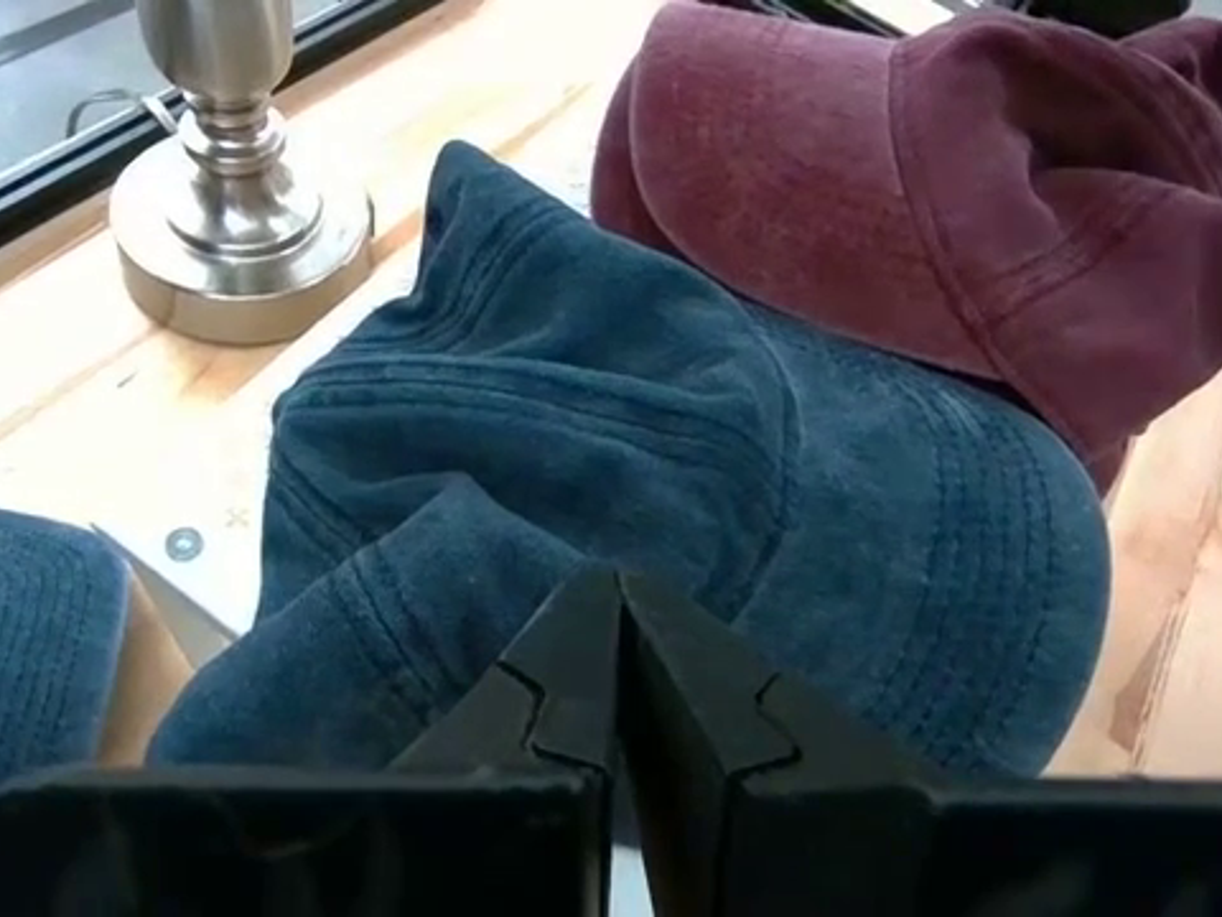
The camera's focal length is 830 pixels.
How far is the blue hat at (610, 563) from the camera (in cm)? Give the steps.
Real size ~ 20.6 cm
Edge pixels: (275, 439), (1063, 730)
Apparent size = sqrt((1063 - 275)**2 + (730 - 439)**2) = 840 px
Distance = focal length * real size / apparent size = 830 * 20.6 / 840 = 20.4 cm
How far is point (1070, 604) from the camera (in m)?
0.19
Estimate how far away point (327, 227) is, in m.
0.43
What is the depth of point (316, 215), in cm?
42.5
